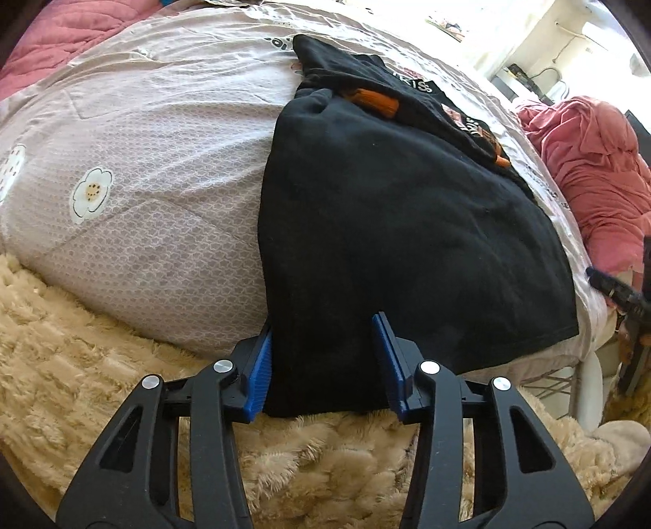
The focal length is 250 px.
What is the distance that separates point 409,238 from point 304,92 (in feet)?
0.466

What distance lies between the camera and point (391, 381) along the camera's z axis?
2.97 inches

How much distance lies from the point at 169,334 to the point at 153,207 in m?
0.065

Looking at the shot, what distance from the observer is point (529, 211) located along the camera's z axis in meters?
0.237

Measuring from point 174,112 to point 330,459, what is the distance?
0.229 metres

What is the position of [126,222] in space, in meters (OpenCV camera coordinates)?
(-0.101, -0.019, 0.098)

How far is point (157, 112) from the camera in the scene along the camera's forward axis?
0.126 m

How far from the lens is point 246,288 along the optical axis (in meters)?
0.114

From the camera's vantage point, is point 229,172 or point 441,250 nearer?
point 229,172

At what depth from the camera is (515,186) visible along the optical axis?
291 millimetres

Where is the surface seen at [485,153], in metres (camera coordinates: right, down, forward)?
(0.221, -0.147, 0.272)

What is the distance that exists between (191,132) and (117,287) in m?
0.104

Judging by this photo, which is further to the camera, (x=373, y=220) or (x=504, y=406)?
(x=373, y=220)

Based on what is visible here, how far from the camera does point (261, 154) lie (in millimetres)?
138

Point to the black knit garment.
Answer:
(399, 228)

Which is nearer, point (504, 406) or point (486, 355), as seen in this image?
point (504, 406)

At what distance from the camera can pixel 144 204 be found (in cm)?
10.3

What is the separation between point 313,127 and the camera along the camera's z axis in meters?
0.130
